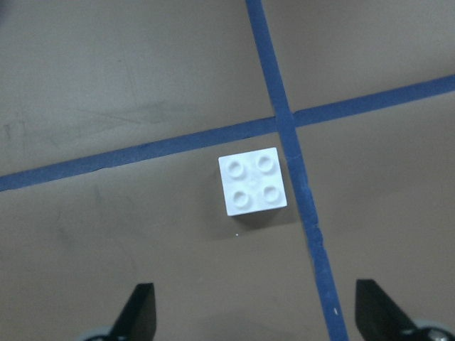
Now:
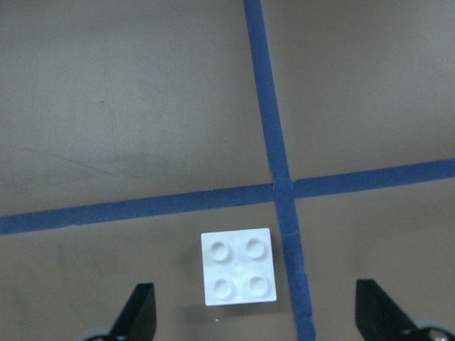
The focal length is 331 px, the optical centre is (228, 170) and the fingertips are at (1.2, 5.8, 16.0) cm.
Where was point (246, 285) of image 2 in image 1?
[260, 194]
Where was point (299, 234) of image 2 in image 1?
[302, 156]
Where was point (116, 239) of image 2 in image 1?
[143, 175]
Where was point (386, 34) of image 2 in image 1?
out of view
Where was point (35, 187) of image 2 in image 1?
[68, 138]
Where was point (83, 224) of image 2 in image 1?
[113, 166]
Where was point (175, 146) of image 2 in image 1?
[188, 93]
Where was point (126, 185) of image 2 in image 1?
[148, 129]
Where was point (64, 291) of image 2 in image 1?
[102, 223]
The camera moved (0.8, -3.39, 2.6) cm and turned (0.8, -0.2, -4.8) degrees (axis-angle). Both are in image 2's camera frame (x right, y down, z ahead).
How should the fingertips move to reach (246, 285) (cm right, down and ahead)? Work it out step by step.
Match in image 1: (260, 194)
Lens distortion: small
Corrected for the turn = (260, 194) rotated by (-0.8, 0.2, 4.8) degrees = (259, 201)
Parallax in y = 201 - 285 = -84 px
Pixels from centre = 201 - 170 = 31 px
Depth = (focal length × move down - pixels from centre × move ahead) / parallax = (331 × (-3.39) - 31 × 2.6) / (-84) = (-1122.09 - 80.6) / (-84) = -1202.69 / (-84) = 14.3 cm
Right of the camera = (x - centre x) × depth / focal length = (246 - 228) × 14.3 / 331 = 0.8 cm
Down from the camera = (y - centre y) × depth / focal length = (285 - 170) × 14.3 / 331 = 5.0 cm
Offset = (right, down, depth) - fingertips = (0.8, 5.0, 14.3) - (1.2, 5.8, 16.0) = (-0.4, -0.8, -1.7) cm
Between the fingers? yes
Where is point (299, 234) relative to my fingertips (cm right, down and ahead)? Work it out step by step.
Match in image 1: (302, 156)
Lens distortion: small
Corrected for the turn = (302, 156) rotated by (-0.8, 0.2, 4.8) degrees = (304, 167)
Parallax in y = 167 - 234 = -67 px
Pixels from centre = 167 - 170 = -3 px
Depth = (focal length × move down - pixels from centre × move ahead) / parallax = (331 × (-3.39) - (-3) × 2.6) / (-67) = (-1122.09 - (-7.8)) / (-67) = -1114.29 / (-67) = 16.6 cm
Right of the camera = (x - centre x) × depth / focal length = (299 - 228) × 16.6 / 331 = 3.6 cm
Down from the camera = (y - centre y) × depth / focal length = (234 - 170) × 16.6 / 331 = 3.2 cm
Offset = (right, down, depth) - fingertips = (3.6, 3.2, 16.6) - (1.2, 5.8, 16.0) = (2.4, -2.6, 0.6) cm
Between the fingers? no
